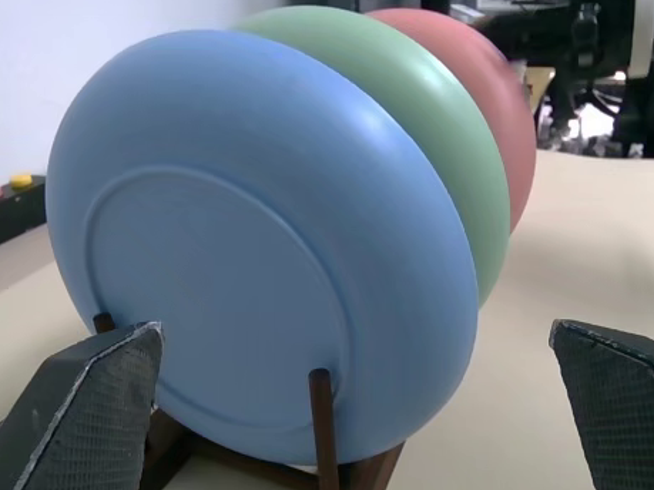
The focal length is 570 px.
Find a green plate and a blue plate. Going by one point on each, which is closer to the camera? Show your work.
Green plate: pixel (392, 67), depth ≈ 21.7 cm
Blue plate: pixel (240, 200), depth ≈ 17.6 cm
Depths: 17.6 < 21.7
Closer: blue plate
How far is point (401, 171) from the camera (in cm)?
16.9
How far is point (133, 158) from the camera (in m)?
0.188
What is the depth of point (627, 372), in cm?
7.9
